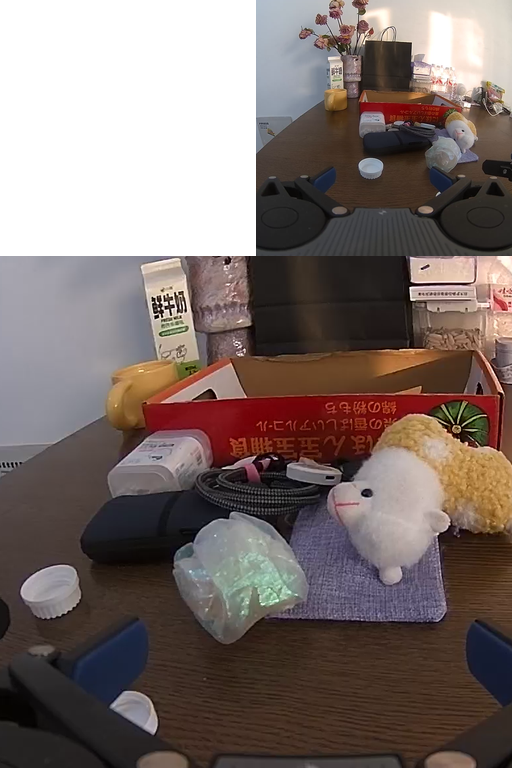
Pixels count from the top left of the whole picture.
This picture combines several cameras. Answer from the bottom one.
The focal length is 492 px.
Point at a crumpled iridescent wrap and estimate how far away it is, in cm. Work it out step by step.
Pixel: (239, 574)
Edges: (185, 604), (288, 543)
Size in pixels = sqrt((288 - 185)^2 + (604 - 543)^2) = 120 px
Physical size ≈ 5.9 cm
Depth = focal length * physical size / size in pixels = 492 * 5.9 / 120 = 24.2 cm
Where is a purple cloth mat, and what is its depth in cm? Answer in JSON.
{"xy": [374, 585], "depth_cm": 27.2}
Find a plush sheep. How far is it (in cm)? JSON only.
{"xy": [413, 505], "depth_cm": 25.7}
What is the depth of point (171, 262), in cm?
73.8
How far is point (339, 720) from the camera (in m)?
0.196
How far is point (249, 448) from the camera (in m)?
0.435
